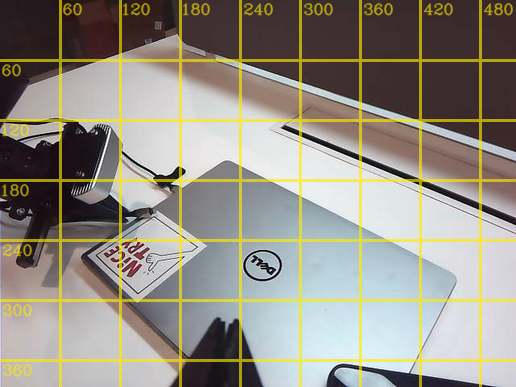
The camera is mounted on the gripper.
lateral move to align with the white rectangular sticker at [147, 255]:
left 12 cm
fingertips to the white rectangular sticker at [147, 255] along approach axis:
24 cm
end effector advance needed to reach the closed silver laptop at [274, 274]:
21 cm
